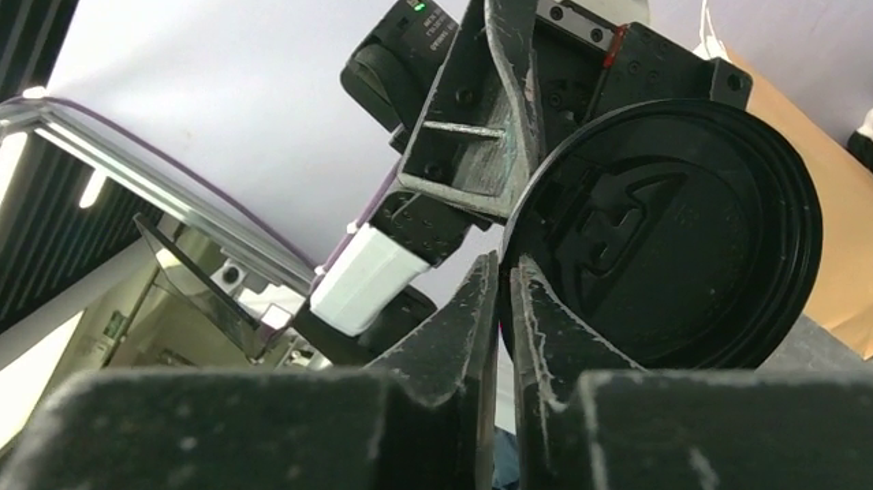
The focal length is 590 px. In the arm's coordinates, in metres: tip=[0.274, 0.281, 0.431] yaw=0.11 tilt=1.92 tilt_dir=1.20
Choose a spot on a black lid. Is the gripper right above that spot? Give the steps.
Black lid: at (668, 224)
Spot straight below the gripper: below the picture
Gap right in the picture ≈ 0.031 m
Gap up in the picture ≈ 0.021 m
Picture right, in the arm's axes = (cos(yaw), sin(yaw)) = (cos(0.11), sin(0.11)) = (0.994, 0.110)
Picture up, in the arm's axes = (-sin(yaw), cos(yaw)) = (-0.110, 0.994)
Move = gap right × picture right + gap up × picture up = 0.031 × (0.994, 0.110) + 0.021 × (-0.110, 0.994) = (0.029, 0.024) m
Goal = tip + move = (0.274, 0.281) + (0.029, 0.024) = (0.303, 0.305) m
Distance to move = √(0.029² + 0.024²) = 0.038 m
Lined up (within 0.02 m)? 0.038 ≥ 0.02, so no
